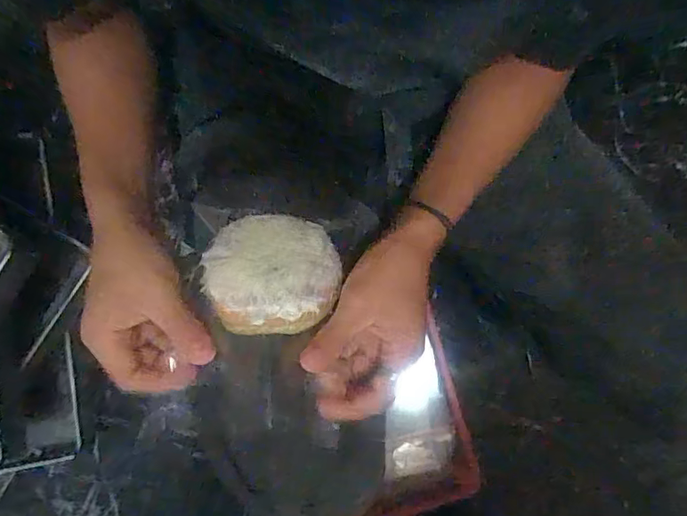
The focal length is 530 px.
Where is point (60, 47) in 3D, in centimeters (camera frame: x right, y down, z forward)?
(-22.2, -16.5, 41.1)

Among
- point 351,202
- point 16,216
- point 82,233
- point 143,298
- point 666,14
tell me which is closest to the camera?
point 143,298

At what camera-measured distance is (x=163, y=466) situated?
0.742m

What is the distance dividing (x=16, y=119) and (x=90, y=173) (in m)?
0.362

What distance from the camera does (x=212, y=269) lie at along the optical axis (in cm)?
35.3

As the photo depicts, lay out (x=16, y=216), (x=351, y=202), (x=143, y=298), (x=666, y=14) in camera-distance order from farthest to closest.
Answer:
(x=666, y=14) → (x=16, y=216) → (x=351, y=202) → (x=143, y=298)

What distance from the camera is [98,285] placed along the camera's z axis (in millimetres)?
340

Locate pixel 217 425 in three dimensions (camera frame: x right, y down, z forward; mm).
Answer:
(-183, 244, 765)

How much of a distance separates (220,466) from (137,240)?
51.6cm

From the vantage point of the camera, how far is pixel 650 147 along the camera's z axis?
0.859m

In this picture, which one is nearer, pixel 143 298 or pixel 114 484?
pixel 143 298

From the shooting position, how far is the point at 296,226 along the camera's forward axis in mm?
382

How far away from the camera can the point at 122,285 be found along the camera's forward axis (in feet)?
1.114

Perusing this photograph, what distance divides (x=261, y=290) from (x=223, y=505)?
53.8 cm

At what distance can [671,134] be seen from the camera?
0.860 meters

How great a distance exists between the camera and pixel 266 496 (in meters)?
0.755

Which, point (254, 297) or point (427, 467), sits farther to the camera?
point (427, 467)

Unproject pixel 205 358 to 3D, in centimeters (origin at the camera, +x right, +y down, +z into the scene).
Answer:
(-8.7, 6.3, 32.9)

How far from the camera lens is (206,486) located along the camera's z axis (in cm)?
75.2

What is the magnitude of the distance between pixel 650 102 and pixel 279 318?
2.677 feet

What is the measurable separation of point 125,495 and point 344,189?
554 mm

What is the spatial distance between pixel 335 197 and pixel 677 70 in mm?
707
